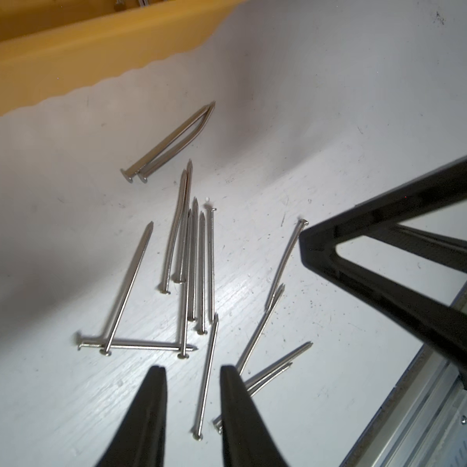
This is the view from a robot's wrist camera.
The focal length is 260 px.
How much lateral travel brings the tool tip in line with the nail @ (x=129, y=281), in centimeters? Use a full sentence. The off-center distance of the nail @ (x=129, y=281) from the gripper centerline is 4.1 centimeters to the left.
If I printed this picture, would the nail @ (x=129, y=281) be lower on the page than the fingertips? No.
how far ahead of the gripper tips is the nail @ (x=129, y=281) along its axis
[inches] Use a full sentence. To be level with the nail @ (x=129, y=281), the gripper must still advance 2.5 inches.
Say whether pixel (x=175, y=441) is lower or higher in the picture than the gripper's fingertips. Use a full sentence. In the picture, pixel (x=175, y=441) appears lower than the gripper's fingertips.
